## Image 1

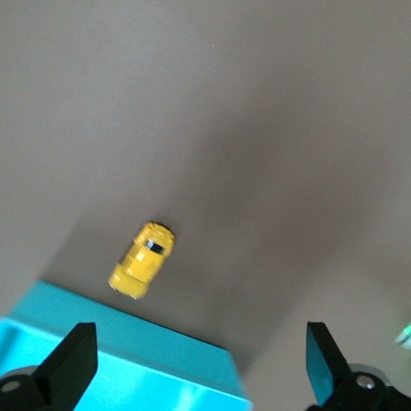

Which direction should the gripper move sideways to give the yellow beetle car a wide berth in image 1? right
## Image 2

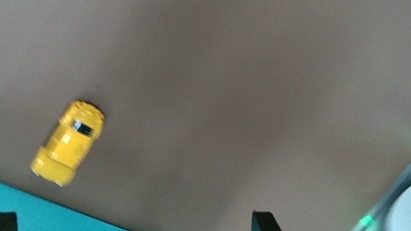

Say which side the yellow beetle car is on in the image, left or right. left
